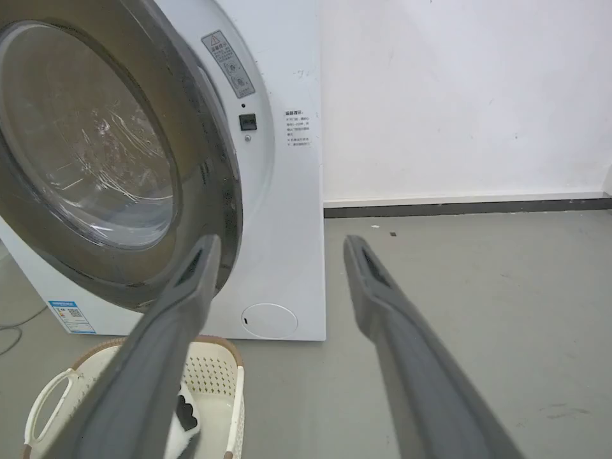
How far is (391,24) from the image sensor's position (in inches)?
30.86

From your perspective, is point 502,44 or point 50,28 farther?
point 502,44

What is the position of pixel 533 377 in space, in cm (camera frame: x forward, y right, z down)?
(61.5, 43.0, 28.0)

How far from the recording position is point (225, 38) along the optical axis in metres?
0.366

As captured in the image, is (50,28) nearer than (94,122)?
Yes

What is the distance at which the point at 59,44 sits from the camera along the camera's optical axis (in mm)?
366

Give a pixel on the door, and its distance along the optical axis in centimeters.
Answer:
[80,139], 46.8 centimeters

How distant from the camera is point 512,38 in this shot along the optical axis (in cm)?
79.9

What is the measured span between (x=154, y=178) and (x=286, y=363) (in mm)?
453

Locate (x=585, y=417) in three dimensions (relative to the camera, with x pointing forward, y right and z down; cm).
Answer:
(54.6, 47.6, 32.1)

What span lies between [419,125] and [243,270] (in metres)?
0.683

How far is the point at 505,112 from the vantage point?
2.963 ft

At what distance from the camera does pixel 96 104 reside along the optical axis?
436 mm

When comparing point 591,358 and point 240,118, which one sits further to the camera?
point 591,358

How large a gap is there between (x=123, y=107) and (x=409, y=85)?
2.380 feet

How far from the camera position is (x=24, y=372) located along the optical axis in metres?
0.645

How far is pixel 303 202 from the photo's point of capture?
47.2 cm

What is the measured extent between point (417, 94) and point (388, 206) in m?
0.349
